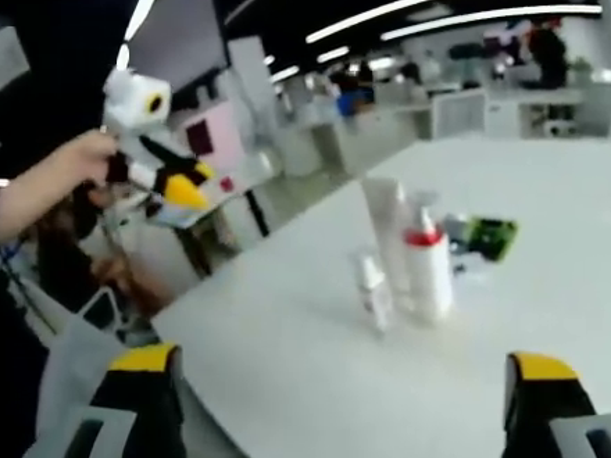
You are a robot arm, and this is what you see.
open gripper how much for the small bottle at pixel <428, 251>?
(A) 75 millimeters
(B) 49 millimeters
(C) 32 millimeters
B
